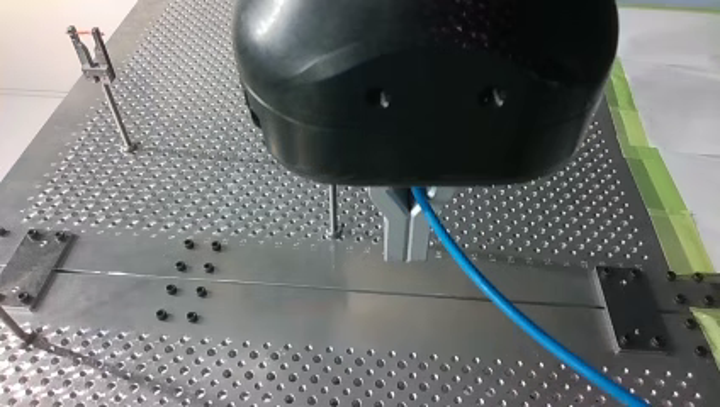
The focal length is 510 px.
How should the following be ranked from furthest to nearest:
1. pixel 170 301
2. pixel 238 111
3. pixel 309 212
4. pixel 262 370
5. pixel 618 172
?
pixel 238 111
pixel 618 172
pixel 309 212
pixel 170 301
pixel 262 370

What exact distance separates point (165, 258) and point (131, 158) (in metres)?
0.18

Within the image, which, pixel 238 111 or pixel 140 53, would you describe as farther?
pixel 140 53

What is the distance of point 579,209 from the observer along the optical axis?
2.051 feet

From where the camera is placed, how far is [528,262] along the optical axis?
1.859ft

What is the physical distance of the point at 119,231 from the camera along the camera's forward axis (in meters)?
0.58

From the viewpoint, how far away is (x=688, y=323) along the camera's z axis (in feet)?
1.72

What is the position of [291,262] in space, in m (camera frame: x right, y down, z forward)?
(-0.081, 0.046, 0.559)

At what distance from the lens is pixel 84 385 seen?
0.46m

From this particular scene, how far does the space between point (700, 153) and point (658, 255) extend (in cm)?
22.7

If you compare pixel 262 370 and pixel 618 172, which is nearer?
pixel 262 370

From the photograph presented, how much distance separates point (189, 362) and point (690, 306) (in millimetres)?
506

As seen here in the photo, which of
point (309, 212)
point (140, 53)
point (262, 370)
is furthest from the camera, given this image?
point (140, 53)

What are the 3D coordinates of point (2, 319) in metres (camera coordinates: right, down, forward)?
(-0.326, 0.090, 0.464)

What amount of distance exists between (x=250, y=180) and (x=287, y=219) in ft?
0.27

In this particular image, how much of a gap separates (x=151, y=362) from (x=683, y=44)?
3.197 ft

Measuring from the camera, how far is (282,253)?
56.7cm

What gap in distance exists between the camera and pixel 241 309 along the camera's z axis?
0.51m

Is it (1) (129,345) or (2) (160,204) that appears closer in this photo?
(1) (129,345)

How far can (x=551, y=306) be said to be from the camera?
0.53 meters

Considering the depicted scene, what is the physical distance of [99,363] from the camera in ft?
1.57

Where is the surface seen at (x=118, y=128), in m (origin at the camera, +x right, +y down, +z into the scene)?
(-0.309, -0.114, 0.646)

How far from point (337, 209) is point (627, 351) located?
327 mm
